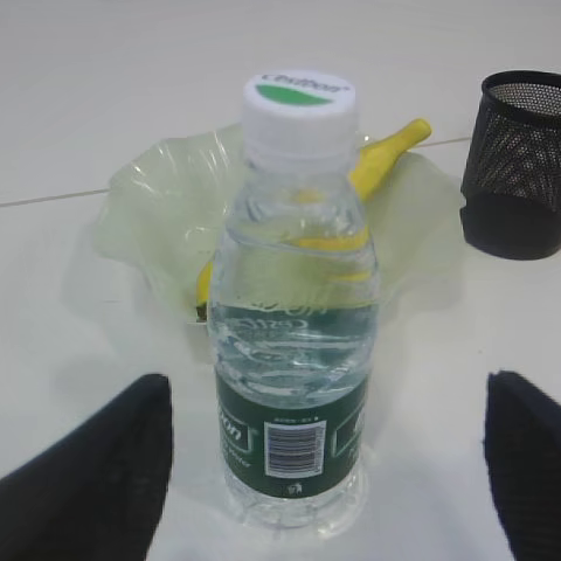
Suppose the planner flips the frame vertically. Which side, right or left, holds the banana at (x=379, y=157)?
right
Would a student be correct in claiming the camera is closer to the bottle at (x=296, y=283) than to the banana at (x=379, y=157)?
yes
